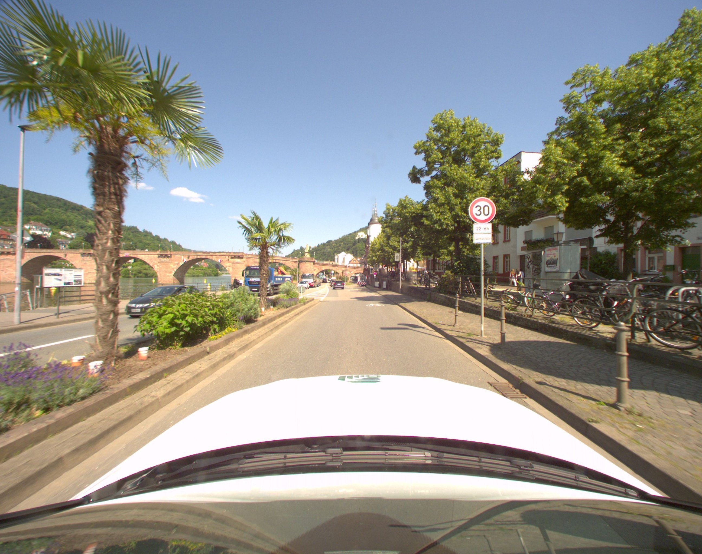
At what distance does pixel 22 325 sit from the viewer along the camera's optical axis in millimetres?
9332

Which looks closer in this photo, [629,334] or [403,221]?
[629,334]

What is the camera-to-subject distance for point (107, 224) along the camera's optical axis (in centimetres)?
362

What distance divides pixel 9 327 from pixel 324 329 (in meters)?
11.2

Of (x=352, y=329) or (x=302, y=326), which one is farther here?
(x=302, y=326)

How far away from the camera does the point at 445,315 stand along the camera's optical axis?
950cm

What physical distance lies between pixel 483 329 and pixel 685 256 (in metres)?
18.3

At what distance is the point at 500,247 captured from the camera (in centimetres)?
3276

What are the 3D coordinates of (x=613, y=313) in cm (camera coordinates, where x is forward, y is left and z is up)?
(538, -527, -76)

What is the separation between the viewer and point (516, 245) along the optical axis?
29.8 meters

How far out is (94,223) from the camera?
361 cm

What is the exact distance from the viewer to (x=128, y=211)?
3860 mm

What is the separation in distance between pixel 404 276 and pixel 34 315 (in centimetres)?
2522

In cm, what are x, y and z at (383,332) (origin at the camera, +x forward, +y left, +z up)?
(720, -75, -155)

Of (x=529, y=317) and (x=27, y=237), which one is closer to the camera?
(x=529, y=317)

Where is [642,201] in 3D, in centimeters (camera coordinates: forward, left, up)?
(899, -979, 251)

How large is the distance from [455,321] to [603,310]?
3.07 m

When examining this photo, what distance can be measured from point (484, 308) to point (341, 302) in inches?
366

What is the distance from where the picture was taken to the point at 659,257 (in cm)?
1689

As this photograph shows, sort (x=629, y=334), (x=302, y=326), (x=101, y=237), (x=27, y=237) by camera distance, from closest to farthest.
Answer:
(x=101, y=237) < (x=629, y=334) < (x=302, y=326) < (x=27, y=237)

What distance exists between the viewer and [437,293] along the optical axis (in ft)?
47.2

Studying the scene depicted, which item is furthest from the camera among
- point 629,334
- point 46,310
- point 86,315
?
point 46,310

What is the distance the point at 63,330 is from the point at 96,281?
8.96 metres
